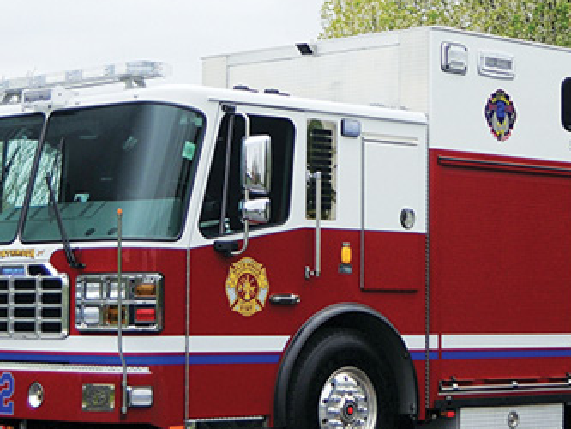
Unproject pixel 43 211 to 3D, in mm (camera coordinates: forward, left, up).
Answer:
(10716, 1687, 16)

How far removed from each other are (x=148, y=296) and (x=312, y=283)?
1.37 m

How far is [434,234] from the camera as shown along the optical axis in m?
11.6

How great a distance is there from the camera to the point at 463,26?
3232 cm

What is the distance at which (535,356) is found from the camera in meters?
12.3

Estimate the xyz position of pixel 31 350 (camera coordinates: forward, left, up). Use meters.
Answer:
(10.49, 1.74, -0.94)

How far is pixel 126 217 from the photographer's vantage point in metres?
10.1

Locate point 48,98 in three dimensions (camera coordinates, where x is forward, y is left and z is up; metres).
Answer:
(11.03, 1.70, 0.83)

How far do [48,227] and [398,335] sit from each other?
2691 mm

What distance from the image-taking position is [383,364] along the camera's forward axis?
36.7 ft

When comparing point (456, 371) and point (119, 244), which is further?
point (456, 371)

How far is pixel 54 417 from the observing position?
9959mm

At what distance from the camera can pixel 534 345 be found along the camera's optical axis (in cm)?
1233

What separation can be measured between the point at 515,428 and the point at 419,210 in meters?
2.09

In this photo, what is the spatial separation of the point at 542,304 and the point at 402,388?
1.75 meters

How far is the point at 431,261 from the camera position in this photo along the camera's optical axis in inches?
457

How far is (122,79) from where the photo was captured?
10.9 m

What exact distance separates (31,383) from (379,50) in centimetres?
392

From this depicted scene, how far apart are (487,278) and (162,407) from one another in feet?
10.7
